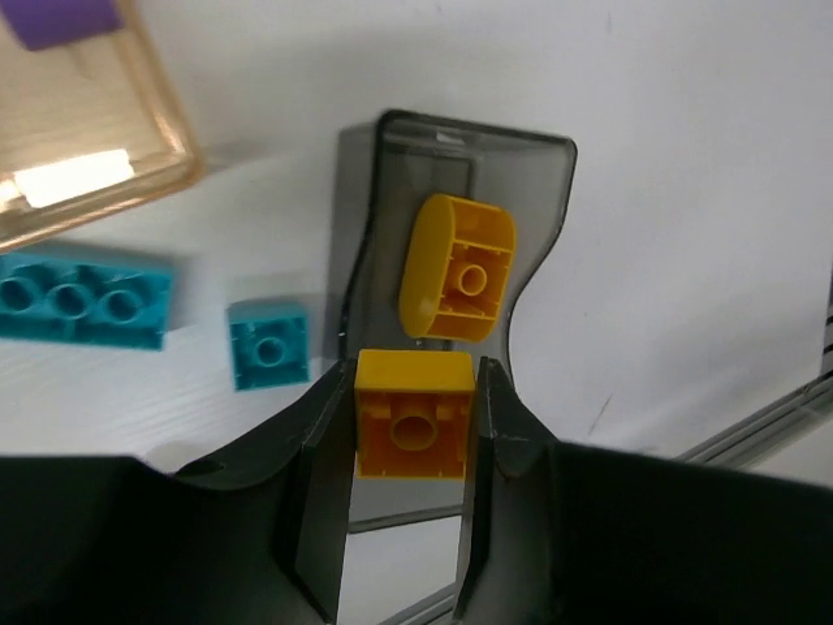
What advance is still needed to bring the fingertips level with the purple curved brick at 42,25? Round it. Roughly 4 inches.
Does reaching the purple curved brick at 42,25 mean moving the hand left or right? Left.
